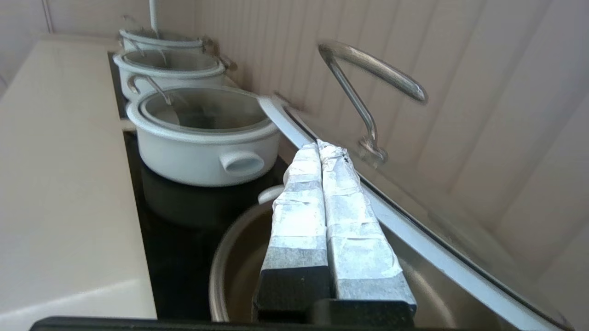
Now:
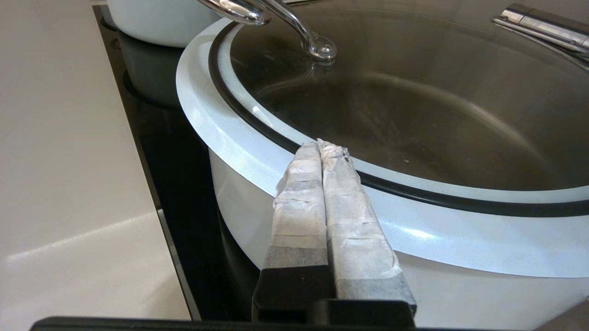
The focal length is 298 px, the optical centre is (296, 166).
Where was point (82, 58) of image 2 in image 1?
[113, 197]
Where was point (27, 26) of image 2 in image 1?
[72, 158]
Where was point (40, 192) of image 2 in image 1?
out of view
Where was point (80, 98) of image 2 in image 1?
[111, 245]
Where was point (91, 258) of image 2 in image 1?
out of view
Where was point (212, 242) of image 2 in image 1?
out of view
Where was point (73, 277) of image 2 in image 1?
out of view
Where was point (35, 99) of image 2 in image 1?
[76, 245]
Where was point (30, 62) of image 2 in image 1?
[73, 202]
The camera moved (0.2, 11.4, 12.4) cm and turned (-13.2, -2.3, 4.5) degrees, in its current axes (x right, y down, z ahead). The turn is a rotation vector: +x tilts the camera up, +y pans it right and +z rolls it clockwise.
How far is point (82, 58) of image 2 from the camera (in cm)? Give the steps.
Match in image 1: (113, 197)
Lens distortion: small
With the camera's turn undone = (113, 197) rotated by (13.2, 2.3, -4.5) degrees = (130, 142)
Parallax in y = 142 - 58 = 84 px
Pixels from centre = 142 - 166 = -24 px
Depth = (focal length * move down - pixels from centre * move ahead) / parallax = (298 * 11.4 - (-24) * 12.4) / 84 = (3397.2 - (-297.6)) / 84 = 3694.8 / 84 = 44.0 cm
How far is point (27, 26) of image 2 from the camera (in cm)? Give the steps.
Match in image 1: (72, 158)
Lens distortion: small
With the camera's turn undone = (72, 158) rotated by (13.2, 2.3, -4.5) degrees = (82, 106)
Parallax in y = 106 - 26 = 80 px
Pixels from centre = 106 - 166 = -60 px
Depth = (focal length * move down - pixels from centre * move ahead) / parallax = (298 * 11.4 - (-60) * 12.4) / 80 = (3397.2 - (-744)) / 80 = 4141.2 / 80 = 51.8 cm
